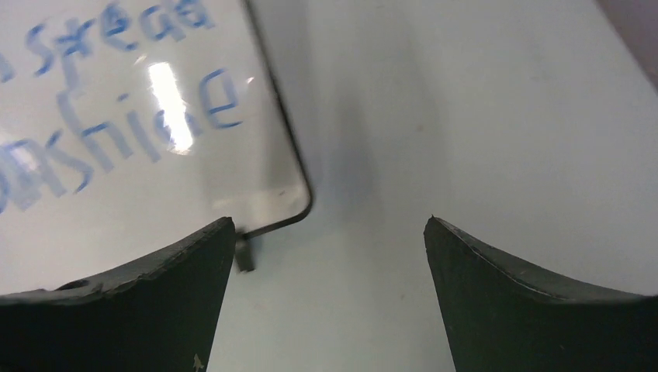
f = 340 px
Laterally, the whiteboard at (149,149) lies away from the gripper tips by 124mm to the left.
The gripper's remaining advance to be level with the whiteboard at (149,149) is 81mm.
